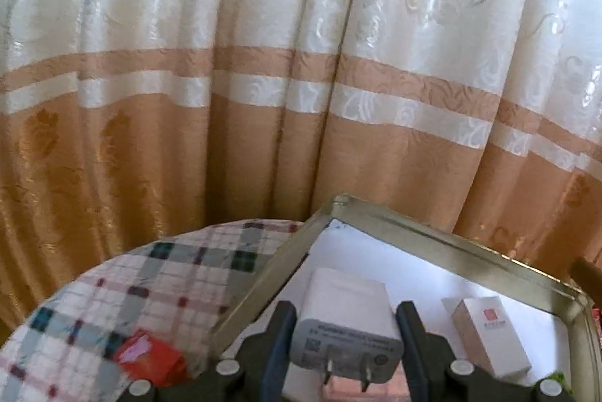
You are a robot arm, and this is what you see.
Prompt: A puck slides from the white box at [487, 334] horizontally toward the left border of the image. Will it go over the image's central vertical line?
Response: yes

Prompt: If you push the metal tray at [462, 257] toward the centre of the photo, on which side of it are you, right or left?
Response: right

